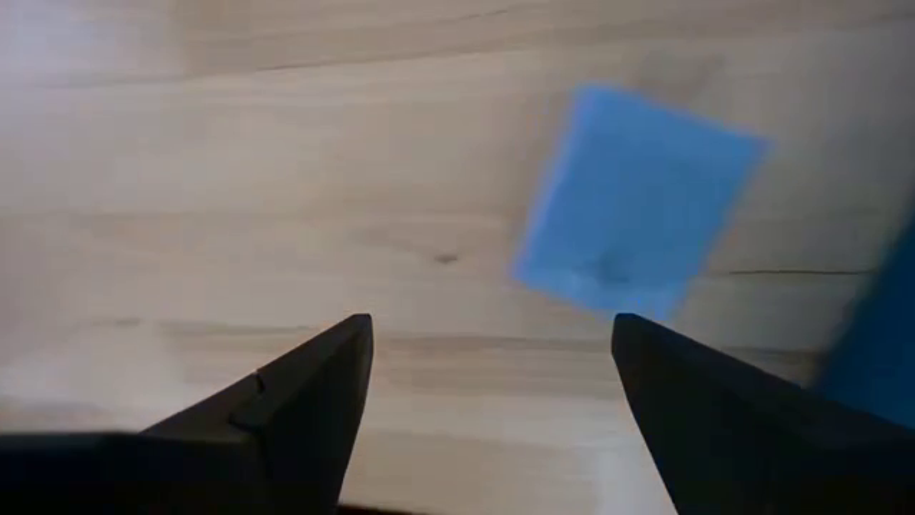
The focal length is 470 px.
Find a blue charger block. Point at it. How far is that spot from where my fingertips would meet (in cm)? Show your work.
Where the fingertips would meet: pixel (501, 333), depth ≈ 10.9 cm
Blue charger block: pixel (646, 178), depth ≈ 11.2 cm
Forward = object depth − fingertip depth = 11.2 − 10.9 = 0.3 cm
Right of the fingertips ≈ 3.6 cm
Down from the fingertips ≈ -3.7 cm
Distance = √(forward² + right² + down²) = √(0.3² + 3.6² + (-3.7)²) = 5.2 cm
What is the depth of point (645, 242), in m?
0.116
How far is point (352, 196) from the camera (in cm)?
15.9
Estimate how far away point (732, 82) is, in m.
0.125
